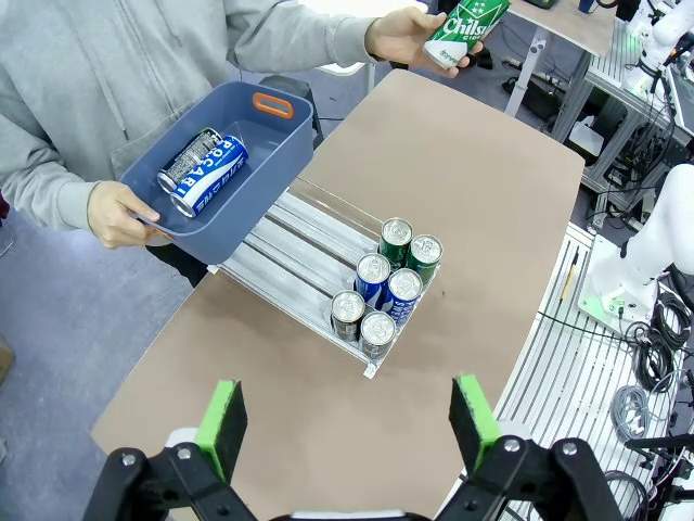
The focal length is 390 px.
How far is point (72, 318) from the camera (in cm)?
158.8
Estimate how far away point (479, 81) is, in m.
2.377
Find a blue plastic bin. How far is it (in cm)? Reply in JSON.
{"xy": [268, 118], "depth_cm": 61.4}
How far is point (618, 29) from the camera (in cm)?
159.2
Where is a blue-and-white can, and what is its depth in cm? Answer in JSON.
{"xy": [403, 293], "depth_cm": 57.5}
